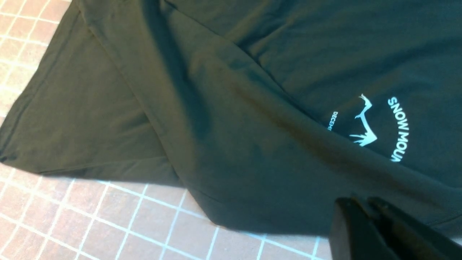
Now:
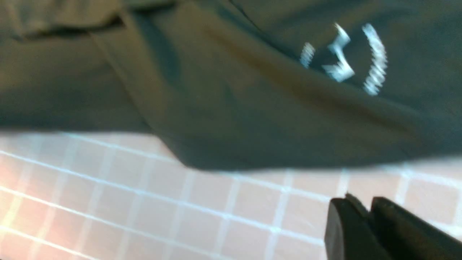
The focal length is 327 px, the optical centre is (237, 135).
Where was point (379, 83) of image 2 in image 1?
[401, 150]
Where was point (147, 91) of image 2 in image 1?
[180, 146]
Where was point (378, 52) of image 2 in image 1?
[401, 122]
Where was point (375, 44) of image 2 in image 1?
[399, 115]
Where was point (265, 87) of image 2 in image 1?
[292, 148]
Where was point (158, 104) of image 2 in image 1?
[190, 158]
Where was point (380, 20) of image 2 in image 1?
[403, 92]
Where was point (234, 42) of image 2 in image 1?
[264, 105]
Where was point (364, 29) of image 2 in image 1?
[388, 99]
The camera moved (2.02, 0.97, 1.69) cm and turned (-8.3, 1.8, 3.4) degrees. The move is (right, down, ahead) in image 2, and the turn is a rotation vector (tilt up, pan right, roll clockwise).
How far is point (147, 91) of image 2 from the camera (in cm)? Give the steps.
In image 1: (180, 146)
Lens distortion: small
Corrected for the turn = (180, 146) rotated by (8.3, -1.8, -3.4) degrees = (168, 102)
Disparity in x = 168 - 147 = 21 px
Pixels from centre = 168 - 237 = -69 px
Depth = (focal length * move right - pixels from centre * move ahead) / disparity = (327 * 2.02 - (-69) * 1.69) / 21 = (660.54 - (-116.61)) / 21 = 777.15 / 21 = 37.0 cm
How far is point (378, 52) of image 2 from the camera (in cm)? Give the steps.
In image 1: (401, 122)
Lens distortion: small
Corrected for the turn = (401, 122) rotated by (8.3, -1.8, -3.4) degrees = (389, 65)
Disparity in y = 65 - 52 = 13 px
Pixels from centre = 65 - 135 = -70 px
Depth = (focal length * move down - pixels from centre * move ahead) / disparity = (327 * 0.97 - (-70) * 1.69) / 13 = (317.19 - (-118.3)) / 13 = 435.49 / 13 = 33.5 cm
